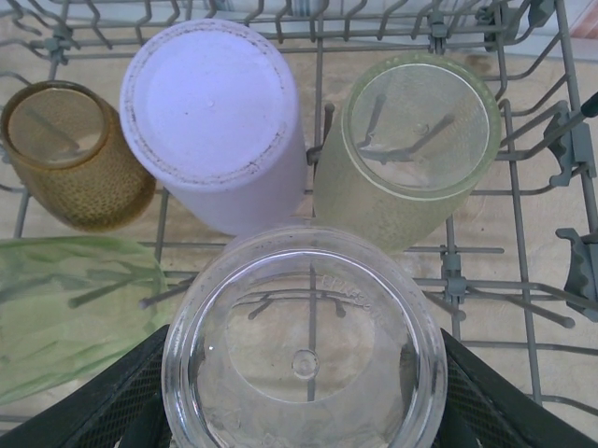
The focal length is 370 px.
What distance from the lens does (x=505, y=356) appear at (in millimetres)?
252

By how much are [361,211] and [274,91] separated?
0.062 metres

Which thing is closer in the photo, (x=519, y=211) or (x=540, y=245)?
(x=519, y=211)

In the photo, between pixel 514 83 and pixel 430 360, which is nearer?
pixel 430 360

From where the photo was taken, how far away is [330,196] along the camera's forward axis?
178 millimetres

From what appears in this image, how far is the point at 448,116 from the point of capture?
134mm

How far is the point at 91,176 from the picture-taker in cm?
18.7

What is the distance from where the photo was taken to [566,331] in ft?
0.830

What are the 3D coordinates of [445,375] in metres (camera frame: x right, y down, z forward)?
(0.032, 0.033, 0.078)

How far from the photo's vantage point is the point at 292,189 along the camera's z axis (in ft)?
0.588

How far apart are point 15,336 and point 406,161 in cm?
15.9

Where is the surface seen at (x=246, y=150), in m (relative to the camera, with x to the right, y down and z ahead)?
(-0.017, -0.024, 0.122)

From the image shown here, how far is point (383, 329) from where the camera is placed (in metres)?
0.085

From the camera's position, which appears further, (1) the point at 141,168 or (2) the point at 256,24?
(2) the point at 256,24

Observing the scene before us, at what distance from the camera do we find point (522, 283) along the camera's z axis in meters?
0.223

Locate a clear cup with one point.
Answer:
[304, 341]

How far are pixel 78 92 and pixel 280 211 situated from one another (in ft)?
0.391

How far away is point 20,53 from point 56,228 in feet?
0.544
